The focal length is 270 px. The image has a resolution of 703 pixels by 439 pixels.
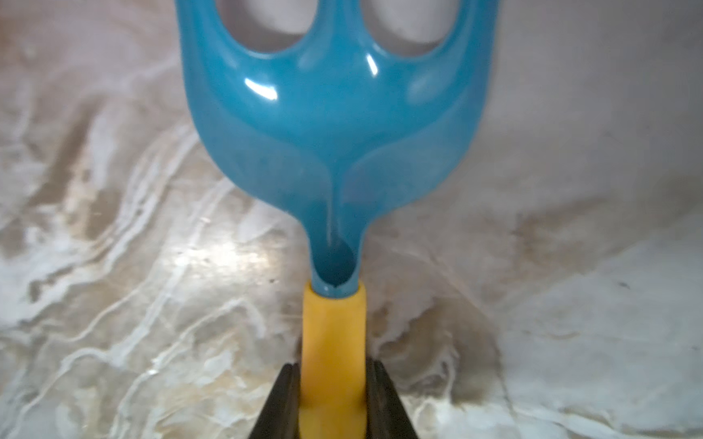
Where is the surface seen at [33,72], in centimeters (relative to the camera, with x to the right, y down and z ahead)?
(-8.9, -3.8, 7.0)

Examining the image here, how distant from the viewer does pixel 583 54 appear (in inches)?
2.79

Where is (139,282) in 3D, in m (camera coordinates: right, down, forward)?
(-0.073, 0.020, 0.089)

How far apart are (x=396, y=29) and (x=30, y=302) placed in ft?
0.490

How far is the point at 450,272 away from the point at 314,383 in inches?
2.01

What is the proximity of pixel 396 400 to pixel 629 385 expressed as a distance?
0.087 m

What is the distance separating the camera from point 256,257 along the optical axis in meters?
0.086

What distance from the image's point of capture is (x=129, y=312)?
0.092 meters

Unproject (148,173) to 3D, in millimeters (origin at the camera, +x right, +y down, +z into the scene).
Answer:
(-62, -13, 78)

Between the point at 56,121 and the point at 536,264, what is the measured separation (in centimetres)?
14.9

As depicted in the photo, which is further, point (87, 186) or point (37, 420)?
point (37, 420)

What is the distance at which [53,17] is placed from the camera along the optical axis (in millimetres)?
67

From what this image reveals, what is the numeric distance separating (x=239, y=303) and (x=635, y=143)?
123 mm

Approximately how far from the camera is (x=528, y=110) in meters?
0.074

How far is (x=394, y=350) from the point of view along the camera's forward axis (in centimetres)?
9.6

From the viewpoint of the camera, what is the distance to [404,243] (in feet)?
0.278

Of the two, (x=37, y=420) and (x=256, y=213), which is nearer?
(x=256, y=213)

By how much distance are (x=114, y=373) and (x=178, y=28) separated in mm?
118

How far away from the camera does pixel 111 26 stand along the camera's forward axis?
67 millimetres

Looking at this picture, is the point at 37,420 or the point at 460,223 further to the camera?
the point at 37,420

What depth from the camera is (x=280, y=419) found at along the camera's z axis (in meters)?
0.066
